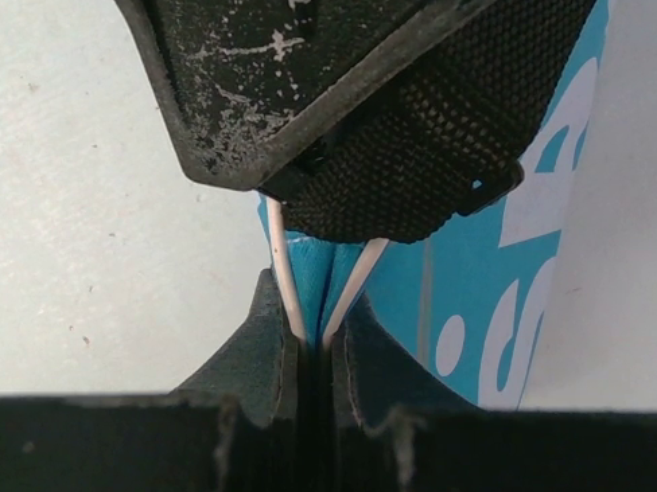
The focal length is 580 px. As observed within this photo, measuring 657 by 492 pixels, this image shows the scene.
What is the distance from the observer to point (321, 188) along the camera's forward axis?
88 millimetres

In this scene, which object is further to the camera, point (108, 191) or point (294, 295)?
point (108, 191)

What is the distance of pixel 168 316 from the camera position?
28.1 centimetres

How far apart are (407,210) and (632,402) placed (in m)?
0.304

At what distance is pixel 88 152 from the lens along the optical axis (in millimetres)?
264

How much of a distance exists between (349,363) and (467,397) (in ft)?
0.459

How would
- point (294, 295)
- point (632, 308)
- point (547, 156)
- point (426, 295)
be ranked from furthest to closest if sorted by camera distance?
point (632, 308) → point (547, 156) → point (426, 295) → point (294, 295)

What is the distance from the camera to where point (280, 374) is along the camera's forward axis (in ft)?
0.280

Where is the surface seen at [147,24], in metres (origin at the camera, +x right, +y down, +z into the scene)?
(-0.023, -0.029, 0.073)

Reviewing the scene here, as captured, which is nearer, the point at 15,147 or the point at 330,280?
the point at 330,280

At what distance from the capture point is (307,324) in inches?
4.21

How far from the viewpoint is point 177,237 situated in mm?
276

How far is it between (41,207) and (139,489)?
0.265 m

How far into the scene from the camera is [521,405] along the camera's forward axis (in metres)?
0.318

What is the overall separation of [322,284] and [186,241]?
7.13 inches

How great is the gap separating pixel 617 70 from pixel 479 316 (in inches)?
6.91

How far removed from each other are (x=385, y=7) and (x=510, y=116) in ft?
0.087

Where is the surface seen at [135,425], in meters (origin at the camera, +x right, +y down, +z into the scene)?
(-0.011, 0.010, 0.033)

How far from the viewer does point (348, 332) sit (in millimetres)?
102

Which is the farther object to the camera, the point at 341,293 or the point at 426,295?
the point at 426,295

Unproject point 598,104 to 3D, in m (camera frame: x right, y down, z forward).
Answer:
(0.141, -0.074, 0.300)

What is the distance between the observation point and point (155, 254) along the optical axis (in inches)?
10.85

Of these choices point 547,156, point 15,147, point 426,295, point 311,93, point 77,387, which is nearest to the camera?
point 311,93
